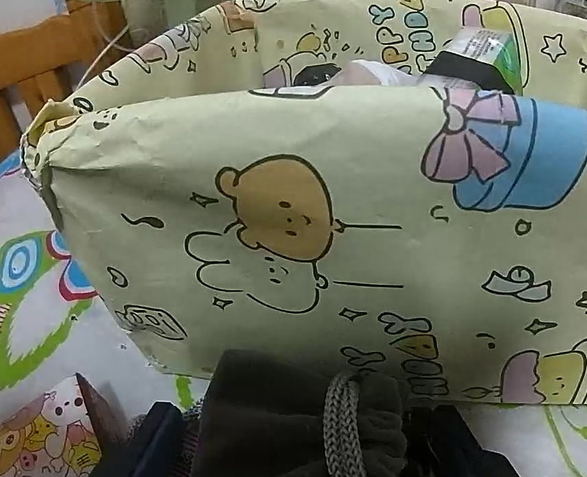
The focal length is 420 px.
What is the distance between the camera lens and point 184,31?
14.5cm

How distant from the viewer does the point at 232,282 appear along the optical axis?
90 mm

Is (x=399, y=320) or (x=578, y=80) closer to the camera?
(x=399, y=320)

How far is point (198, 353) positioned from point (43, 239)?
165 millimetres

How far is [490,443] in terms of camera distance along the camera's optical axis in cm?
10.8

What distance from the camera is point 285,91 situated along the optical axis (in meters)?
0.07

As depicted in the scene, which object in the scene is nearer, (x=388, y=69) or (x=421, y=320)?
(x=421, y=320)

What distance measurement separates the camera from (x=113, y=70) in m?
0.11

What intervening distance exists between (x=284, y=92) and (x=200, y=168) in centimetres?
1.9

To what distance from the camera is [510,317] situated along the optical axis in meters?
0.08

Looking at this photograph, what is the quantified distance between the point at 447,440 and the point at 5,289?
22.7 cm

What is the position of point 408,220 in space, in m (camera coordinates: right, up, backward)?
(0.020, 0.003, -0.071)

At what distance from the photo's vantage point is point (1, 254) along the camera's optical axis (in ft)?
0.72

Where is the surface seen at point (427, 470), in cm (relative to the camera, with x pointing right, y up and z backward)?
(3.5, -6.0, -9.4)

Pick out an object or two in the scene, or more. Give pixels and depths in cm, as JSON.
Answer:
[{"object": "pale green cartoon-print box", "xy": [410, 243], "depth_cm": 7.5}, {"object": "grey drawstring pouch", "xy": [299, 462], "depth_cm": 8.5}]

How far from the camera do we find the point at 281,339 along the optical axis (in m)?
0.10

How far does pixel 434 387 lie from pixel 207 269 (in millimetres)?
71
